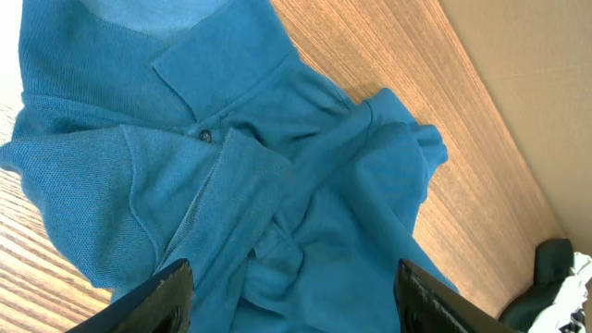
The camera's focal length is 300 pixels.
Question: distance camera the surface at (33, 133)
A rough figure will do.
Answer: around 19 cm

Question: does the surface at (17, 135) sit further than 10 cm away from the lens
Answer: yep

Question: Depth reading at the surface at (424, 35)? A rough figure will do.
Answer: around 42 cm

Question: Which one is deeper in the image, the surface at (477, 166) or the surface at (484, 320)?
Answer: the surface at (477, 166)

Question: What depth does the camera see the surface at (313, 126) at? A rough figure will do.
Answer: around 31 cm

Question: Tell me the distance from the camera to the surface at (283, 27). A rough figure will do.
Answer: around 28 cm

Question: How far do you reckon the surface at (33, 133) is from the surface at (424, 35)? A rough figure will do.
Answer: around 45 cm

